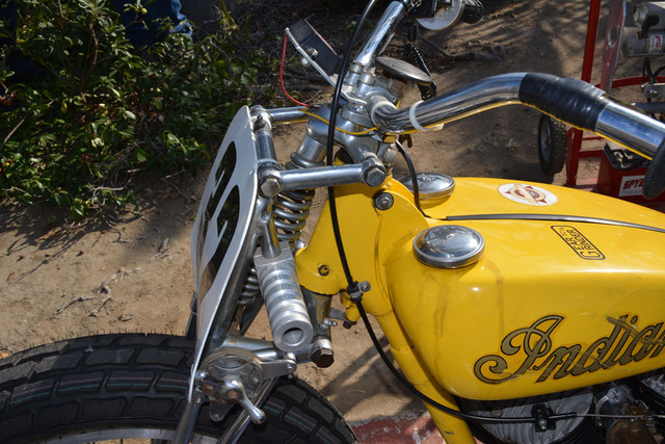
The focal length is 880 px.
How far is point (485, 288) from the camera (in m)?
0.841
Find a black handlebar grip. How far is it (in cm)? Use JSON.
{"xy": [564, 99], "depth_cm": 69.1}
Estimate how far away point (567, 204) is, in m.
1.001
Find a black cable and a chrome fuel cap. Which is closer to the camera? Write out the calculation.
Black cable: pixel (432, 400), depth ≈ 94.2 cm
Chrome fuel cap: pixel (449, 246), depth ≈ 84.3 cm
Comparison: 84.3 < 94.2
Closer to the camera: chrome fuel cap
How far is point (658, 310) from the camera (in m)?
0.867
